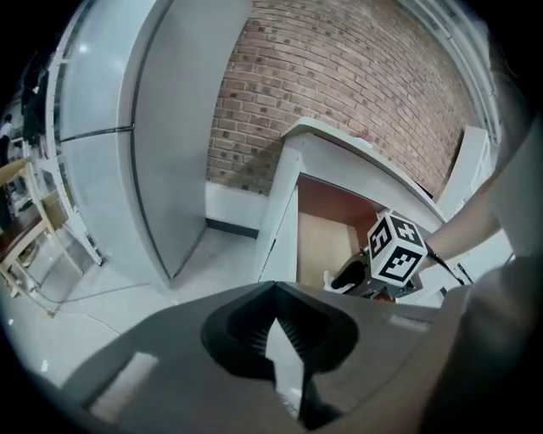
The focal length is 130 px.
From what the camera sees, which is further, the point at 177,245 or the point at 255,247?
the point at 255,247

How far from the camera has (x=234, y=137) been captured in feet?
2.164

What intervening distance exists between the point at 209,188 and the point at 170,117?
55.8 centimetres

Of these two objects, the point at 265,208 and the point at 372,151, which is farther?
the point at 265,208

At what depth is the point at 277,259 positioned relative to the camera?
0.280 m

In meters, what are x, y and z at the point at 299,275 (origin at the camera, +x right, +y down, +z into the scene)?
(0.063, 0.137, 0.279)

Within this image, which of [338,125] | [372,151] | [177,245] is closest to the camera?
[372,151]

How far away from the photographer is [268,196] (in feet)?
2.824

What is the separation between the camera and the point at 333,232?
0.372 meters

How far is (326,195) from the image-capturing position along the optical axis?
306mm

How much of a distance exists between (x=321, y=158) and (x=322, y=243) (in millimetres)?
226

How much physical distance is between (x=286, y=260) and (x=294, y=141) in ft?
0.954

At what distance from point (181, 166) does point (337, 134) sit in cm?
55.3

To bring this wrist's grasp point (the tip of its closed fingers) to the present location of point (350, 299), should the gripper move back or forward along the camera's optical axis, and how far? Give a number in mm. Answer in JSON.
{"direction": "back", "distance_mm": 48}

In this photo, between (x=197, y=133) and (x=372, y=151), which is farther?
(x=197, y=133)

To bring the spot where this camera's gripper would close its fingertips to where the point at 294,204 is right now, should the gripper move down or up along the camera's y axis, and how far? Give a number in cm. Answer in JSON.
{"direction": "up", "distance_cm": 7.9}

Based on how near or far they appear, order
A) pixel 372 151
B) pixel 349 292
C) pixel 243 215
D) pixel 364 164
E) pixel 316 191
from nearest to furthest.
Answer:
pixel 372 151 < pixel 349 292 < pixel 364 164 < pixel 316 191 < pixel 243 215

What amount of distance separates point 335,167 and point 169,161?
51.2 centimetres

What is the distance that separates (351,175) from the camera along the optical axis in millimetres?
242

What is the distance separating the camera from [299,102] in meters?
0.550

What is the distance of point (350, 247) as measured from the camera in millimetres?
355

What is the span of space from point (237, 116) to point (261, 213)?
24.83 inches

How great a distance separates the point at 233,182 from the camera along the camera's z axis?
812mm

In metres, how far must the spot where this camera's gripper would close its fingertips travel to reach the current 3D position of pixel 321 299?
0.046

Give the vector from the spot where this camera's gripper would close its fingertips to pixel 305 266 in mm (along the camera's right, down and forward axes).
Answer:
(75, 69, 185)

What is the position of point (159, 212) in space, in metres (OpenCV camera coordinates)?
(-0.405, -0.015, 0.375)

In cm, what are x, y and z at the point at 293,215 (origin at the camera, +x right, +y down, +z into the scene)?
(4.2, -0.2, 25.2)
